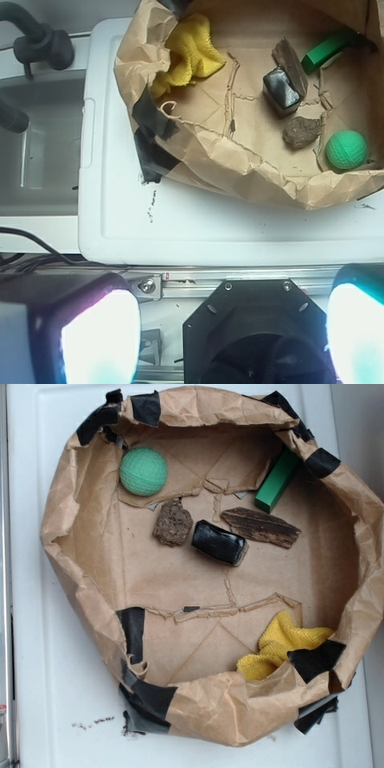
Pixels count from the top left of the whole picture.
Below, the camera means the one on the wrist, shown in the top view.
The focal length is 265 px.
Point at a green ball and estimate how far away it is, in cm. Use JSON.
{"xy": [346, 149], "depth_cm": 25.6}
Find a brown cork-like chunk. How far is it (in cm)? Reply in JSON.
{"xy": [303, 130], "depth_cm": 27.0}
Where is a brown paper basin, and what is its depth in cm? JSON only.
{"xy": [246, 164], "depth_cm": 17.2}
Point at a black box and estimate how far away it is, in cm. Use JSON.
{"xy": [282, 87], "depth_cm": 25.1}
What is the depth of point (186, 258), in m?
0.279
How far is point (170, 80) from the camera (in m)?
0.269
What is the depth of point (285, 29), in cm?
29.6
